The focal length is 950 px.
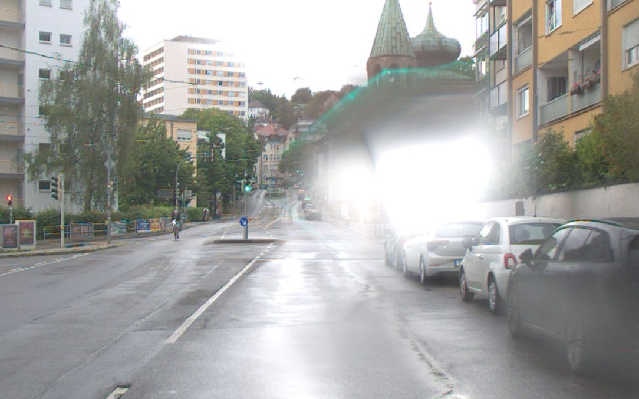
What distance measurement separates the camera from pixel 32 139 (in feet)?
240

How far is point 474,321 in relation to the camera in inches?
583

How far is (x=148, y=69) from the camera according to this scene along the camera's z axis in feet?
234

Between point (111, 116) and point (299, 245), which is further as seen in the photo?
point (111, 116)

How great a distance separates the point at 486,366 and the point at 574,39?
28.4m

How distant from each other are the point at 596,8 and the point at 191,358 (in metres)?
27.1

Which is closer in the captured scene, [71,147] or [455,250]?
[455,250]

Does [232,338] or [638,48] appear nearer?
[232,338]

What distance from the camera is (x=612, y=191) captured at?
22907mm

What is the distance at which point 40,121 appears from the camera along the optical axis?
73.5 metres

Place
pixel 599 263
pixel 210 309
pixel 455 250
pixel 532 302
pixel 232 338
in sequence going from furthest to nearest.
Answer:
1. pixel 455 250
2. pixel 210 309
3. pixel 232 338
4. pixel 532 302
5. pixel 599 263

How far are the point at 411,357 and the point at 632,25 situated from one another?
2265 cm

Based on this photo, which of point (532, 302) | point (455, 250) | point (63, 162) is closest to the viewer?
point (532, 302)

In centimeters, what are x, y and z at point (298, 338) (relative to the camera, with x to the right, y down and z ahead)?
(-29, 178, 1278)

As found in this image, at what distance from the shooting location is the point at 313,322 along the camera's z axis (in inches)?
570

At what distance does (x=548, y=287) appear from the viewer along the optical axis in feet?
35.6

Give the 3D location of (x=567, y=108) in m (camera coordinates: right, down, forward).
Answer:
(9.79, -3.41, 37.69)

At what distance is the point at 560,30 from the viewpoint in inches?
1519

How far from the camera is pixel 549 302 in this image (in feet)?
35.2

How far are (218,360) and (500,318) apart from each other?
5.89 m

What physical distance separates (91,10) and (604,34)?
4719cm

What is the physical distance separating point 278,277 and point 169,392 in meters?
15.5

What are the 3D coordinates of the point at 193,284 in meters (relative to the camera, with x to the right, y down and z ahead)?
(-2.89, 1.86, 21.65)
